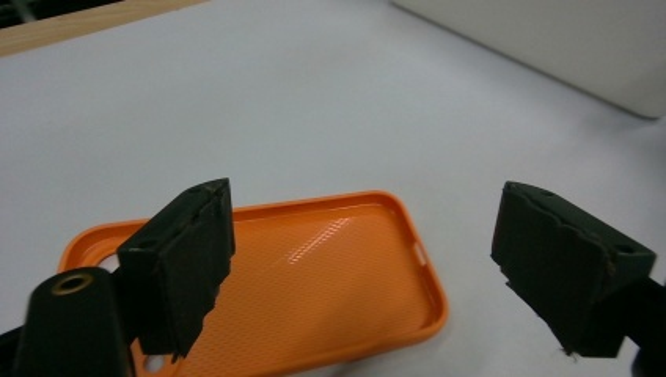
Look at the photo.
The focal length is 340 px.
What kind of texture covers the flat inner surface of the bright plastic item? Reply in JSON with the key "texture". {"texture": "fine repeating dots"}
Any idea how far the orange case at (314, 275) is from the spot at pixel (259, 234), in m? roughly 0.034 m
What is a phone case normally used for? It is used to protect a phone from knocks and scratches.
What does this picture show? An orange phone case lies open side up on a pale surface, with a gripper's two dark jaws in front of it.
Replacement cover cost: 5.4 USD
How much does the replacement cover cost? The replacement cover costs 5.4 USD.
Between the spot at pixel (550, 139) and the spot at pixel (258, 277), how far is it, in m? The distance is about 0.211 m.
